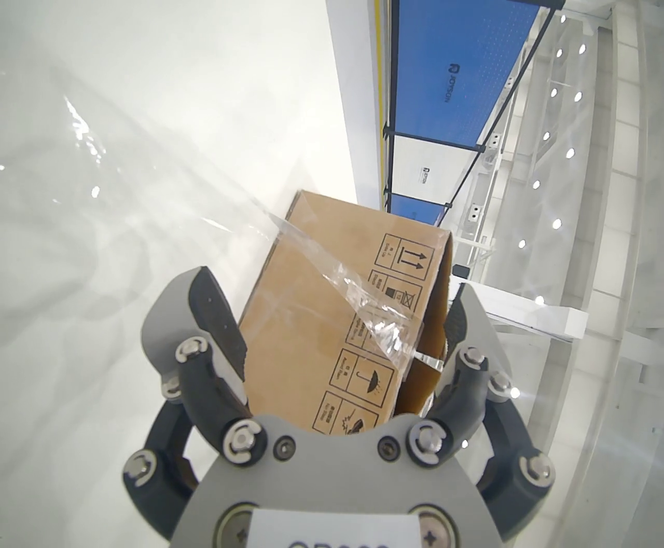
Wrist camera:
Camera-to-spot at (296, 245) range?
0.25 m or so.
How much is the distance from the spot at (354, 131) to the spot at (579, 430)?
The distance is about 8.78 m.
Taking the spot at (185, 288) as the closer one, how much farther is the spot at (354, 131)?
Around 1.98 m deeper.
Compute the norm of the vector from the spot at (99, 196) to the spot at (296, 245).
Looks like 0.16 m.
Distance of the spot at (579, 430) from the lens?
It's 5.73 m away.
